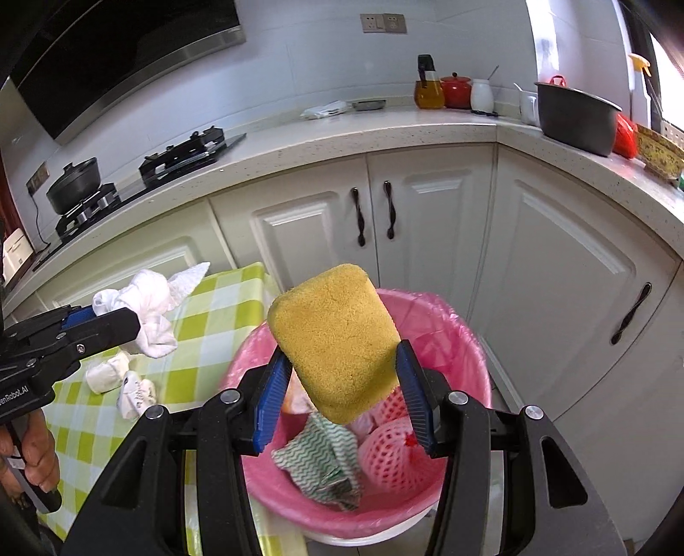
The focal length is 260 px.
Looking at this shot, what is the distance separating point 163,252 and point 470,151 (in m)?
0.68

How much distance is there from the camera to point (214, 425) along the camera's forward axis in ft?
0.20

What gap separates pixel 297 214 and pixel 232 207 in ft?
0.41

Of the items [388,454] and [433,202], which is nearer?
[388,454]

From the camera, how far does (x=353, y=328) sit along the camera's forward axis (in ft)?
0.35

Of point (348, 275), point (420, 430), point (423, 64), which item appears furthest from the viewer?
point (423, 64)

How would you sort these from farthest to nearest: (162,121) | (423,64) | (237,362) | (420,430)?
(162,121) > (423,64) > (237,362) > (420,430)

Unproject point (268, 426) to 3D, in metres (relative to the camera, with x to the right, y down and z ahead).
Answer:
(-0.025, 0.047, 0.076)

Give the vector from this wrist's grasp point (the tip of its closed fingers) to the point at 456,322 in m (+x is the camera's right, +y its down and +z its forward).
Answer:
(0.104, 0.000, 0.099)

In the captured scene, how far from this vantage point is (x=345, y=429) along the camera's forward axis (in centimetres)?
26.8

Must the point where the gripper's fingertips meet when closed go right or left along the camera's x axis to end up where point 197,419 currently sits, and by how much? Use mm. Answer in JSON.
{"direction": "left", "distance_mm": 49}

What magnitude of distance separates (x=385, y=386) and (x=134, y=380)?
346 millimetres

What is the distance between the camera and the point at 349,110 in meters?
0.77

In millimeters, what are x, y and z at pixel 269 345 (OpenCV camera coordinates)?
(-78, 66, 265)

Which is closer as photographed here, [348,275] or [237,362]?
[348,275]

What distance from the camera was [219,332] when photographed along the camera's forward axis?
371 mm

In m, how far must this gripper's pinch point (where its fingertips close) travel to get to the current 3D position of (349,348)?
0.03

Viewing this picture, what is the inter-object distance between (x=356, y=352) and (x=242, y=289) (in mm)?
383

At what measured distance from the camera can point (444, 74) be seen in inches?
28.72

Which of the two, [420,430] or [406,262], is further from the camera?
[406,262]

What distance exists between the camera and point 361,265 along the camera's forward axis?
1.928 ft

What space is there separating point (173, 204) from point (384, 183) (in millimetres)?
391

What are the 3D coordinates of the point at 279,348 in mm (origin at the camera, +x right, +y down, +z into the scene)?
(-27, 28, 107)

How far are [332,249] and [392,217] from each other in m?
0.14

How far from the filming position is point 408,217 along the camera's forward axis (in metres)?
0.53

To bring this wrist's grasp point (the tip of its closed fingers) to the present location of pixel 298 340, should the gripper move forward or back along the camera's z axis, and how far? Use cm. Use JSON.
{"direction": "back", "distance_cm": 2.9}

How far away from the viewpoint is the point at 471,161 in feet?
1.53
